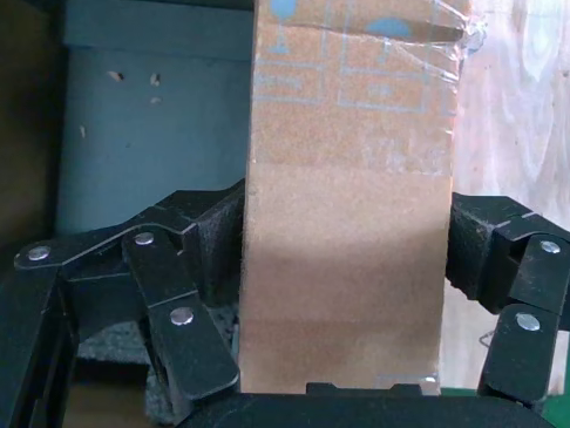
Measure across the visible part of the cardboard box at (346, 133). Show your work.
True size ≈ 4.9 cm
Edges: (251, 128), (451, 139)
Size in pixels = √((451 - 251)² + (139 - 128)²) = 200 px
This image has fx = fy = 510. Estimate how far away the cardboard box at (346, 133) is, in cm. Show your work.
Depth = focal length × true size / size in pixels = 510 × 4.9 / 200 = 12.5 cm
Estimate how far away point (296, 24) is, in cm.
12.1
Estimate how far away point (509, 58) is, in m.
0.365
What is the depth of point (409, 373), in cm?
12.8
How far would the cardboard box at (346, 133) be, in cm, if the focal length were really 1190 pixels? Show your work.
Depth = focal length × true size / size in pixels = 1190 × 4.9 / 200 = 29.2 cm
